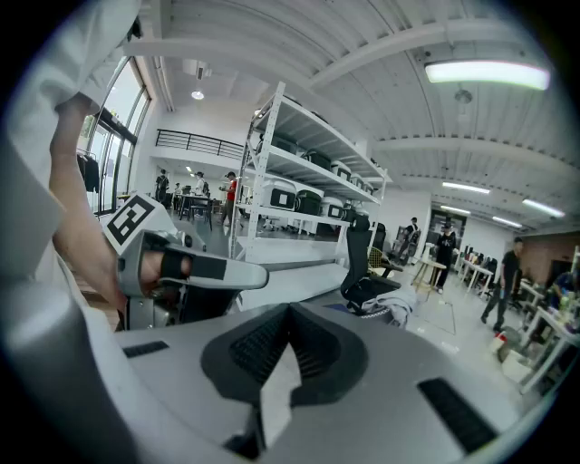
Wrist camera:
In camera coordinates, the point at (230, 270) has a depth of 12 centimeters.
The image puts the point at (178, 155) at a depth of 461 centimeters.
The depth of the point at (284, 207) is 117 centimeters.
From the viewpoint of this photo, the point at (294, 143) is 104 centimeters away.
The point at (267, 137) is at a depth of 79 centimeters.
The estimated distance from the point at (274, 108) to the point at (294, 143) is 34 centimeters.
